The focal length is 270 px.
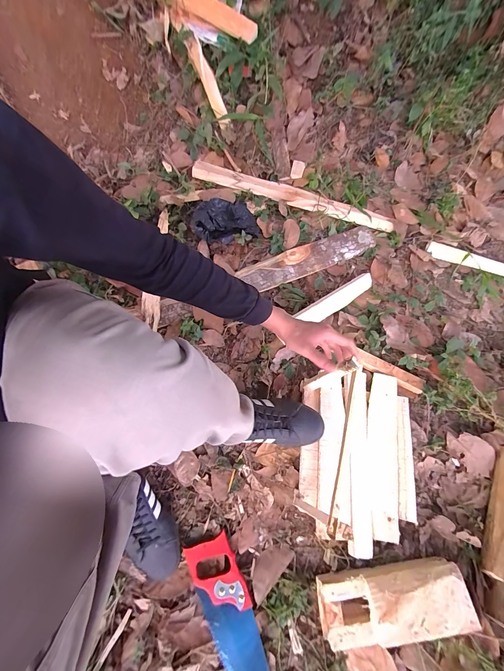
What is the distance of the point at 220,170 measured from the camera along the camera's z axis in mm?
841

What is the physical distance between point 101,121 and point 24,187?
2.795 feet

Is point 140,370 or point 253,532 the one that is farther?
point 253,532

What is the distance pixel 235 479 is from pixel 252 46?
3.876 ft

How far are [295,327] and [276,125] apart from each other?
766 millimetres

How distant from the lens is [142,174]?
2.626 ft

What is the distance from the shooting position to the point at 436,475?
2.066 feet

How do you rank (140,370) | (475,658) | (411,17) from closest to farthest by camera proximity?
1. (140,370)
2. (475,658)
3. (411,17)

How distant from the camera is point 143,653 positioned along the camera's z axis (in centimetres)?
49.1

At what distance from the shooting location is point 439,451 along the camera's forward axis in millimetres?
647

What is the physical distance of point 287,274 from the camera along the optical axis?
2.587ft

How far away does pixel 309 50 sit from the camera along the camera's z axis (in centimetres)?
84.3

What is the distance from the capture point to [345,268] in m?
0.820

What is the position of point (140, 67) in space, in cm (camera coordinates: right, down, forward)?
(-34.1, -81.8, 82.8)

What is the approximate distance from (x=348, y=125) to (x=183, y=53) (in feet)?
1.810

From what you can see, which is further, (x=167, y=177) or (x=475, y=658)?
(x=167, y=177)

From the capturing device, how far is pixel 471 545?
56.4 centimetres

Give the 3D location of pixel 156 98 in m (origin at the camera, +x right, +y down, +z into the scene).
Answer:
(-0.291, -0.726, 0.832)

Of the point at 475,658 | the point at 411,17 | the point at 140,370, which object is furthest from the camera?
the point at 411,17

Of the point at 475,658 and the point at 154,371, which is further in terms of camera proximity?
the point at 475,658

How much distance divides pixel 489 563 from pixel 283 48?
145.9 centimetres

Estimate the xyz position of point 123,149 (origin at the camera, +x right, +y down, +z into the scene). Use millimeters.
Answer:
(-398, -577, 844)

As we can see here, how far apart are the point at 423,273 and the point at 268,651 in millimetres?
958
